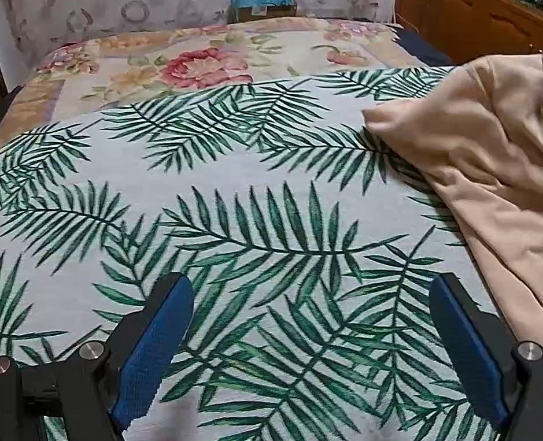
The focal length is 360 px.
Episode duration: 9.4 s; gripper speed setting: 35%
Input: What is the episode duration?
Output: The episode duration is 9.4 s.
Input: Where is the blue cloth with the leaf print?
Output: The cloth with the leaf print is white with green leaves, not blue, and it covers most of the view.
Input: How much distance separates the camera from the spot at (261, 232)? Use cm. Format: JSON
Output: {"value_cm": 20.4}
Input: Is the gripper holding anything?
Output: No, it's empty.
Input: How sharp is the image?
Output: Slightly soft, but clear enough
